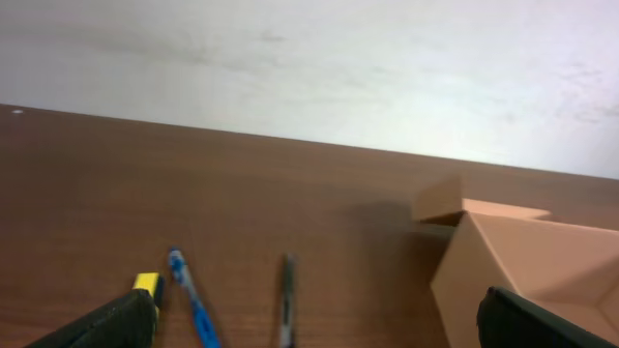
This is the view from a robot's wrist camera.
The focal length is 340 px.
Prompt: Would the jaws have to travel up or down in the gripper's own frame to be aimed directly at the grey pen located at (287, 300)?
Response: Move the gripper down.

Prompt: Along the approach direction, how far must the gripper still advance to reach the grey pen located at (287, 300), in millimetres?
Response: 161mm or so.

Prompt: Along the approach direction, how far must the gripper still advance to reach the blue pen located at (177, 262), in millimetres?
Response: 187mm or so.

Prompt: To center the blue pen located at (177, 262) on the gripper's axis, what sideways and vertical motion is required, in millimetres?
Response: Move the gripper 139mm left and 135mm down.

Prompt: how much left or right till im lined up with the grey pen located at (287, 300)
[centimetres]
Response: 3.2cm left, more or less.

